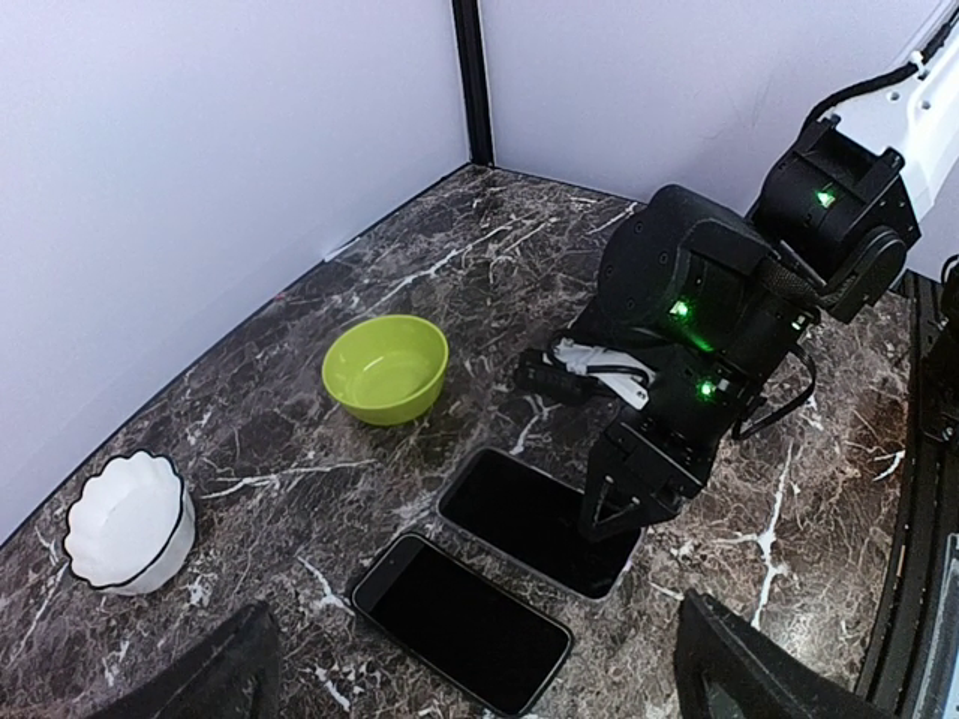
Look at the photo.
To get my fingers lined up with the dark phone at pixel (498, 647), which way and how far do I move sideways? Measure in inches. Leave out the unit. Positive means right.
0.7

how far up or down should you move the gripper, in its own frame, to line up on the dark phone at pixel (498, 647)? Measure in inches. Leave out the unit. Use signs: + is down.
8.2

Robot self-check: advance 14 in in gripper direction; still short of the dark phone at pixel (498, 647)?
nope

